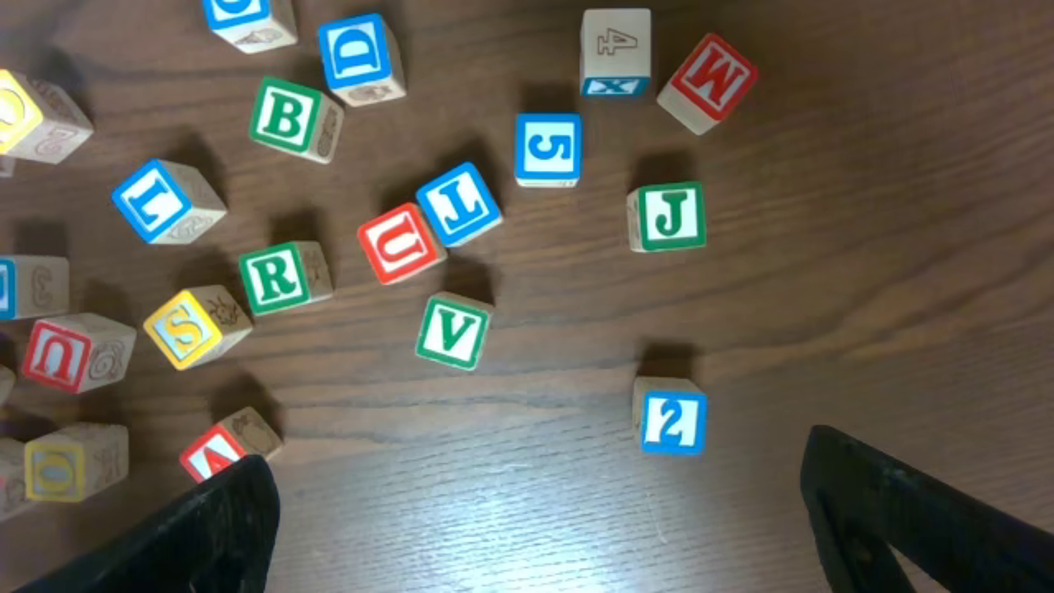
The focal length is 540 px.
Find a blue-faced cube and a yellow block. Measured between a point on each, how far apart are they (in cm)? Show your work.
Blue-faced cube: at (547, 130), depth ≈ 24.4 cm
Yellow block: at (181, 328), depth ≈ 25.8 cm
Gap in the image plane ≈ 19.9 cm
Depth gap = 25.8 − 24.4 = 1.4 cm
Total distance = √(gap in the image plane² + depth gap²) = √(19.9² + 1.4²) = 19.9 cm
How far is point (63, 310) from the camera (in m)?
0.286
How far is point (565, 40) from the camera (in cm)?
27.1
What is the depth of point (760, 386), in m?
0.282
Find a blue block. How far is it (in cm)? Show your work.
Pixel: (455, 198)
Edge pixels: (442, 176), (475, 236)
Span in pixels = √((475 − 442)² + (236 − 176)²) = 68 px
True span ≈ 3.1 cm
Distance = focal length × true span ÷ span in pixels = 540 × 3.1 ÷ 68 = 24.6 cm
